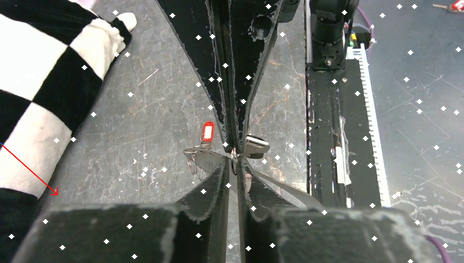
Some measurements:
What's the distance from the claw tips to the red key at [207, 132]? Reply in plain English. 0.353 m, roughly.
